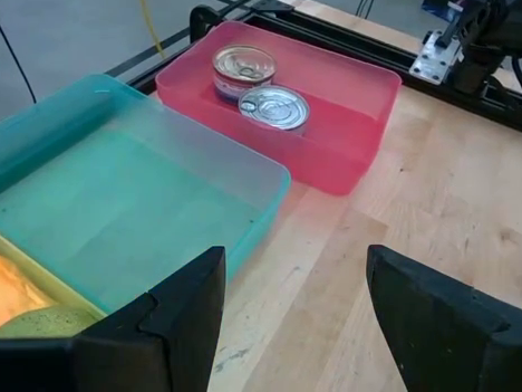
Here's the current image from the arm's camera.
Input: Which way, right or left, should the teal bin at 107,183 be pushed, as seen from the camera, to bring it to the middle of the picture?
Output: right
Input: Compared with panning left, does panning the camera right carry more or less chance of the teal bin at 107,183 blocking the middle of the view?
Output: less
